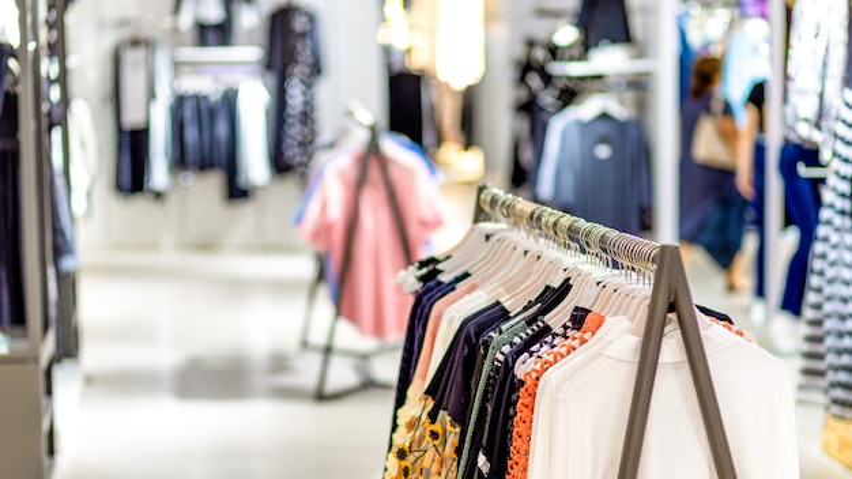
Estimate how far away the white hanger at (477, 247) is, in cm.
348.2
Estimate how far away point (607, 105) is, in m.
8.289
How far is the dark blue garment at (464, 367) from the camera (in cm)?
282.2
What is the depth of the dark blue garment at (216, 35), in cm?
1118.0
